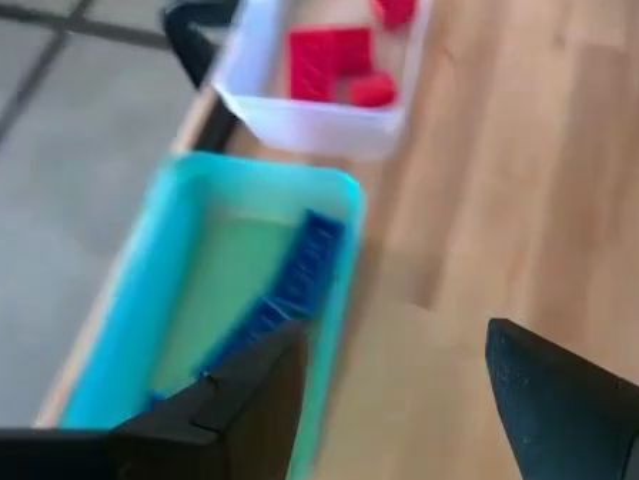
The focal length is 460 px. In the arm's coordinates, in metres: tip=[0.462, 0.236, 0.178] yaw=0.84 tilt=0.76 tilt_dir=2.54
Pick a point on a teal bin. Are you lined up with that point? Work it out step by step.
Teal bin: at (231, 272)
Where the gripper would land if lowered vertically: (418, 411)
Error right in the image ≈ -0.124 m
Error up in the image ≈ 0.093 m
Image right, in the arm's axes = (cos(yaw), sin(yaw)) = (cos(0.84), sin(0.84)) = (0.667, 0.745)
Image up, in the arm's axes = (-sin(yaw), cos(yaw)) = (-0.745, 0.667)
Move = error right * image right + error up * image up = -0.124 * (0.667, 0.745) + 0.093 * (-0.745, 0.667) = (-0.152, -0.030) m
New position = tip + move = (0.462, 0.236) + (-0.152, -0.030) = (0.310, 0.206) m
Distance to move = sqrt((-0.152)^2 + (-0.030)^2) = 0.155 m
Lined up (within 0.02 m)? 0.155 >= 0.02, so no
